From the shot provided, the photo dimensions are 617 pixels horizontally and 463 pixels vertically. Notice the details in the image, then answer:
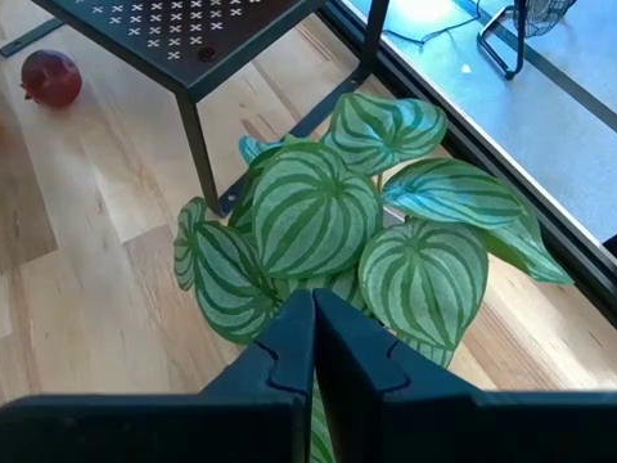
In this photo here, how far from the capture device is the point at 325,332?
0.279 feet

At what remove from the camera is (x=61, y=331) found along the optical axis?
27.5 centimetres

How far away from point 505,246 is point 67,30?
0.48 m

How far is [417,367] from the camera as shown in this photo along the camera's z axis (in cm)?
6.6

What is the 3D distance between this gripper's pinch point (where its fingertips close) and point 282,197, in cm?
7.8

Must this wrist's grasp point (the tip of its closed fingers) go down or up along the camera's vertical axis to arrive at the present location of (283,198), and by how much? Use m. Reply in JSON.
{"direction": "up", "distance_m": 0.033}

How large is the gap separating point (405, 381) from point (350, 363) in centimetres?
1.1

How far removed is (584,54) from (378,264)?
2.06 m

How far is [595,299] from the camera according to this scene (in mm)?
305

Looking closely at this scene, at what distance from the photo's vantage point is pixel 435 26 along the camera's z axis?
182.2 cm

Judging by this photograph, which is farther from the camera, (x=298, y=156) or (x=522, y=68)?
(x=522, y=68)

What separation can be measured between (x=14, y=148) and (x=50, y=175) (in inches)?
1.99

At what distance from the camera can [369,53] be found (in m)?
0.40

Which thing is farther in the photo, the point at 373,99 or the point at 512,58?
the point at 512,58

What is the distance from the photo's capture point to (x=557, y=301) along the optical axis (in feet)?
1.00

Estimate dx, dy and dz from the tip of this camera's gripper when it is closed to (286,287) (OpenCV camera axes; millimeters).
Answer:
(-13, 7, 80)

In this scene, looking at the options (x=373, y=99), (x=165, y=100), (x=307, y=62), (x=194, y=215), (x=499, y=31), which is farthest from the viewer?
(x=499, y=31)

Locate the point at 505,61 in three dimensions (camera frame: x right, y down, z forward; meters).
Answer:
(0.778, -0.674, 1.703)

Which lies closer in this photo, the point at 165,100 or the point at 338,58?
the point at 165,100

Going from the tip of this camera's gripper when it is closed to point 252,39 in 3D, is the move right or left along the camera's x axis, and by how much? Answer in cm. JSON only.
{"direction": "left", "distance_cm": 3.3}

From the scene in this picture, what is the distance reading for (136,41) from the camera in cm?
21.8

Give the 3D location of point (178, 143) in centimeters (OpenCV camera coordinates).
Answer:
(-11.5, -7.8, 36.1)

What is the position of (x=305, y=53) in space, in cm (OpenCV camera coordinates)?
(-0.4, -18.2, 42.6)

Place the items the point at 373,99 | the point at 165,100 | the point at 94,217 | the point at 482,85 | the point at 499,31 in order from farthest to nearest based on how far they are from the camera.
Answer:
the point at 499,31
the point at 482,85
the point at 165,100
the point at 94,217
the point at 373,99

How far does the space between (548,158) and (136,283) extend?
154.2 cm

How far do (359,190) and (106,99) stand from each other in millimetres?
317

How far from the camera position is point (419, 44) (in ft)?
5.76
